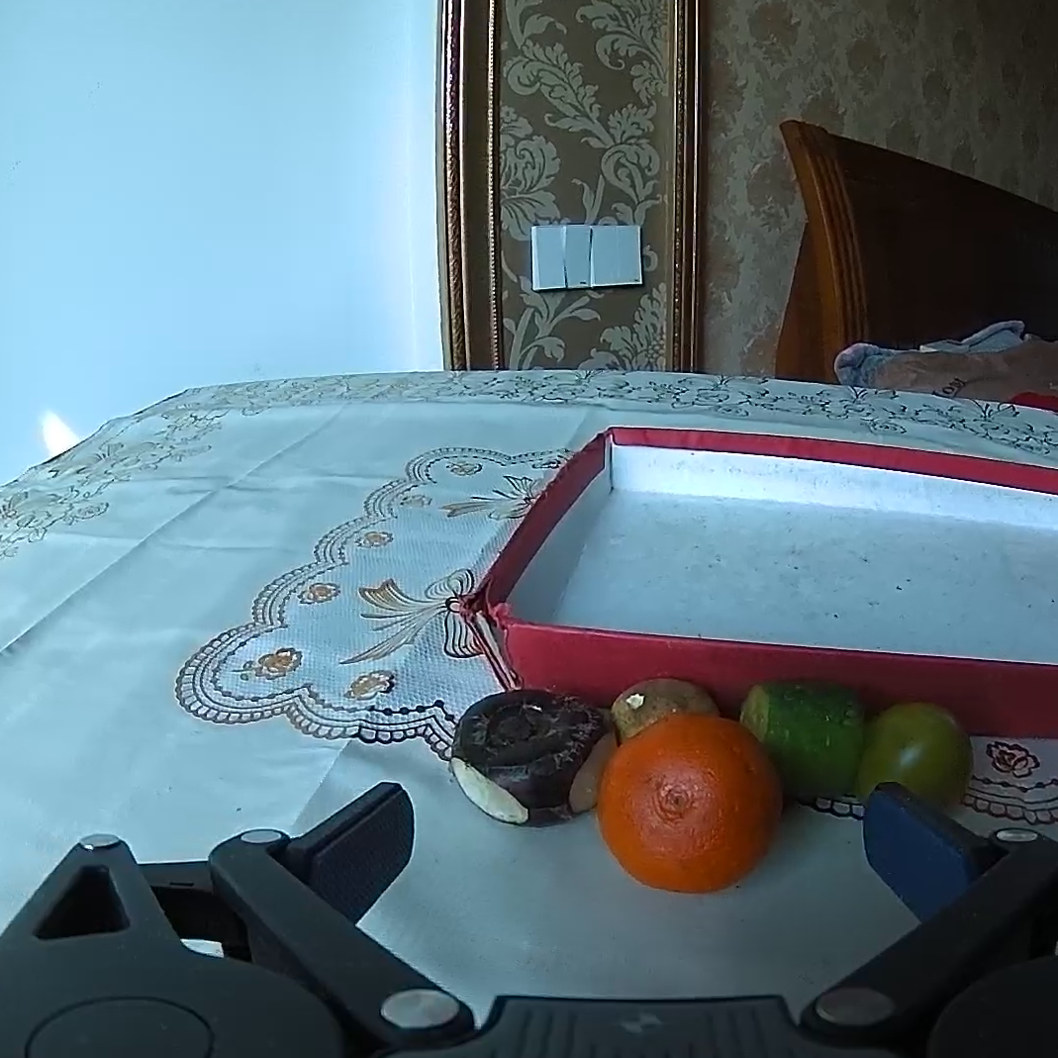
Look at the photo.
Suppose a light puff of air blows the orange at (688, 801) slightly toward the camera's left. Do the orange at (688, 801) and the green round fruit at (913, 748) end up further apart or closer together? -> further apart
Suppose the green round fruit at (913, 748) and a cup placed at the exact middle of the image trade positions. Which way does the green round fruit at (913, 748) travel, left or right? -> left
